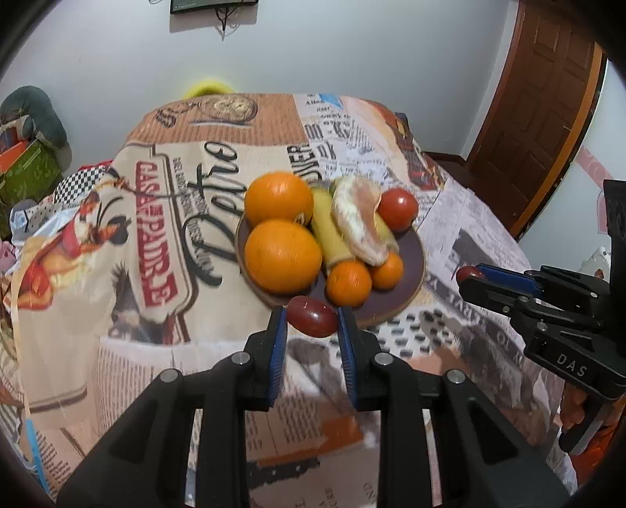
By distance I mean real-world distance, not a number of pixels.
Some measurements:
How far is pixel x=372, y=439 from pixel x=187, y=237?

25.3 cm

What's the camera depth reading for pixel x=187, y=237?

23.0 cm

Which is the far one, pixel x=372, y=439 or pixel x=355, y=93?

Pixel x=355, y=93

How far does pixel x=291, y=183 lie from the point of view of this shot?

21.2 cm

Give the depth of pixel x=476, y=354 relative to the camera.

18.8 cm

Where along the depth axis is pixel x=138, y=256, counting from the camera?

19.8 cm

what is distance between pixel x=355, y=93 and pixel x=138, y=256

144.3 cm

